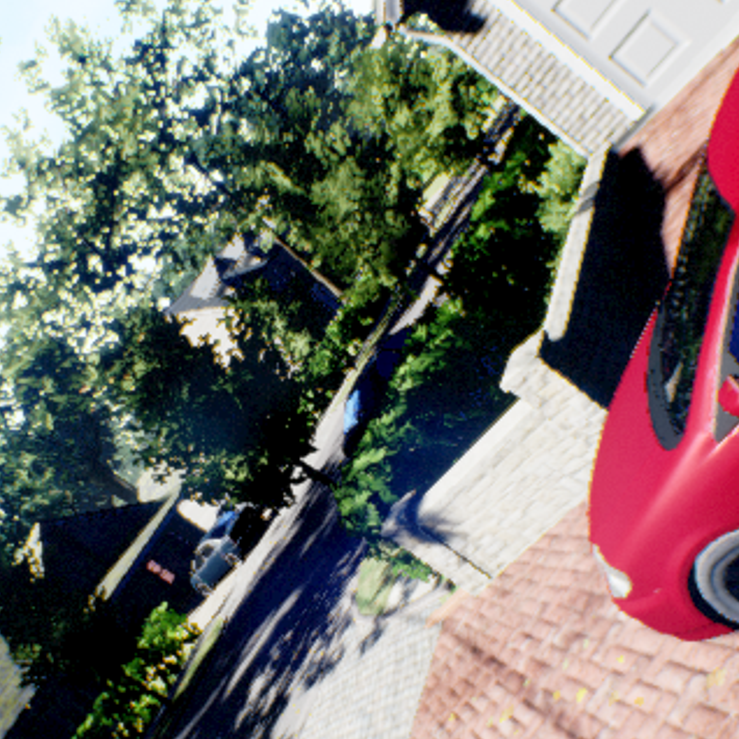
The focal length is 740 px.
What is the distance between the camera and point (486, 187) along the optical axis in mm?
17773

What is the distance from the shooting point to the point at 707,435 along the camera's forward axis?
3313 millimetres

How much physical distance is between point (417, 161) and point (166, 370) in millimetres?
15547

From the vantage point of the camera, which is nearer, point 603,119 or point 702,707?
point 702,707

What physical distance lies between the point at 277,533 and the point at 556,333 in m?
18.2

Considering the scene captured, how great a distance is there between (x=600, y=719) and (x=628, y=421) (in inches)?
81.1

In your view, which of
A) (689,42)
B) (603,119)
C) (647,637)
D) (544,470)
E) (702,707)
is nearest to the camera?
(702,707)

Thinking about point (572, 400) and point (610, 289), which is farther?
point (610, 289)

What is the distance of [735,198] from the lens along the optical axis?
10.2ft

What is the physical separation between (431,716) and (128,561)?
25.8 metres

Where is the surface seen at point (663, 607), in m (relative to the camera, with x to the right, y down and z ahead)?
(1.48, 1.23, 3.81)

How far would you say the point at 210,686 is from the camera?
1775cm

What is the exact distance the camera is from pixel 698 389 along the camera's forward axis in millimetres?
3303

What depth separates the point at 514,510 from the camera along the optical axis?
7569 mm

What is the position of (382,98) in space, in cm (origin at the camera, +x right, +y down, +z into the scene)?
(24, -823, 2467)

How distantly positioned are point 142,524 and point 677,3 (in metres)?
30.8

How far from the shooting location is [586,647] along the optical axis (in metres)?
5.49

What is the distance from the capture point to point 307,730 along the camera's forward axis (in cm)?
1023

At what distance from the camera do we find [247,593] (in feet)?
70.4

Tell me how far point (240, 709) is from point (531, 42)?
40.5 feet

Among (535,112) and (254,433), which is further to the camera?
(254,433)

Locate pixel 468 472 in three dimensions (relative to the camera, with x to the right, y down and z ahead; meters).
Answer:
(0.95, 1.06, 7.44)

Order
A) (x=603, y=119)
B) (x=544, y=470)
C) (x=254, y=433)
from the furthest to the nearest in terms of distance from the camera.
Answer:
(x=254, y=433)
(x=603, y=119)
(x=544, y=470)
